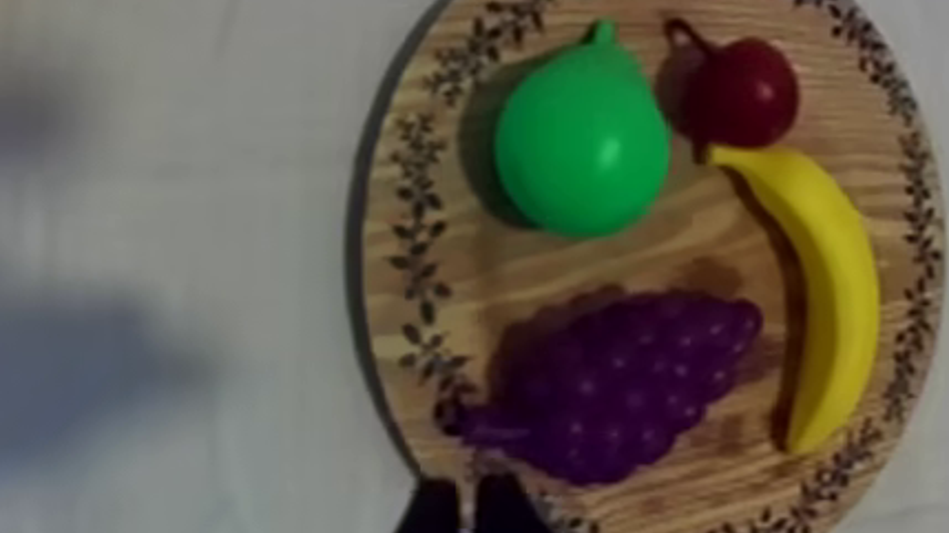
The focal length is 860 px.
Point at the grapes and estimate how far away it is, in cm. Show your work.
Location: (620, 381)
Edges: (584, 309), (665, 451)
Size in the image = sqrt((665 - 584)^2 + (451 - 309)^2) = 163 px
Physical size ≈ 6.8 cm
Distance from the camera = focal length * physical size / size in the image = 860 * 6.8 / 163 = 35.9 cm
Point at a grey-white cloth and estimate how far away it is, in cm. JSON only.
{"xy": [155, 193], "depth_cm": 31.7}
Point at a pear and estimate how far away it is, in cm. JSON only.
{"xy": [582, 144], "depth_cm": 31.3}
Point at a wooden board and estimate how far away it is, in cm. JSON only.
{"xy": [735, 469], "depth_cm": 40.6}
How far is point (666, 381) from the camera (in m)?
0.338
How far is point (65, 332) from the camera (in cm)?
30.9
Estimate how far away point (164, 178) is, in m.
0.317
